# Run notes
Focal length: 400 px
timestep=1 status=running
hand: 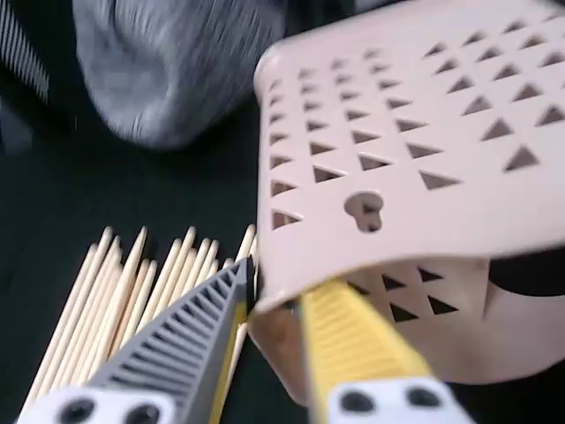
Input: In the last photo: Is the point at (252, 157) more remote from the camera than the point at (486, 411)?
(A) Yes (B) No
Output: (A)
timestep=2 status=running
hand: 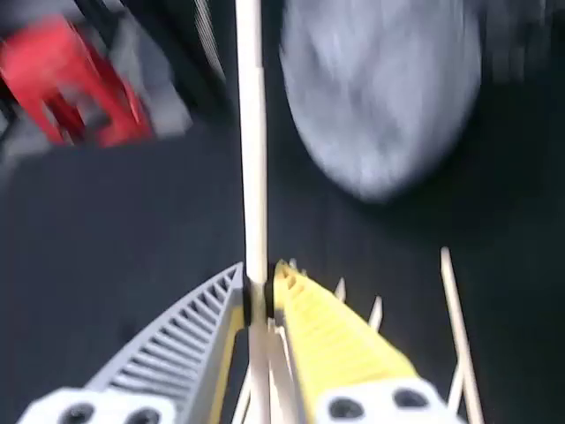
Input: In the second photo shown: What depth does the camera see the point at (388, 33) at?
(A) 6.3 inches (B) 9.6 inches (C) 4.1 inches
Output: (B)
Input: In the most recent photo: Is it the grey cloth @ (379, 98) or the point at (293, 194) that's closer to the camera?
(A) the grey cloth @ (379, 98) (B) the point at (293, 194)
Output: (A)
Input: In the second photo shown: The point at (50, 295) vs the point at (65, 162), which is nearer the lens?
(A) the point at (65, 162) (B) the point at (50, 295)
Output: (B)
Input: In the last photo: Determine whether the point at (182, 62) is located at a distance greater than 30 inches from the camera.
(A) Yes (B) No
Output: (B)
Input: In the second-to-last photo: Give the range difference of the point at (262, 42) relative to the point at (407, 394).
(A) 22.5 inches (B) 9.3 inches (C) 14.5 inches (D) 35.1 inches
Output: (B)
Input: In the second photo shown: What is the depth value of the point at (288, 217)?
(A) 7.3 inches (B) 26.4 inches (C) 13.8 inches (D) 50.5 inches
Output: (C)
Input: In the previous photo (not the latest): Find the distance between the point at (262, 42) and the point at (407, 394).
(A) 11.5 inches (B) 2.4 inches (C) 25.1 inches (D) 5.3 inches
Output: (A)
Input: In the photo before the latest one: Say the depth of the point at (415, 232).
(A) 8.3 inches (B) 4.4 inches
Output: (B)
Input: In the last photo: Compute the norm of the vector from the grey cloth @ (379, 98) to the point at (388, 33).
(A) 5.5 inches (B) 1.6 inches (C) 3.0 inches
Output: (B)
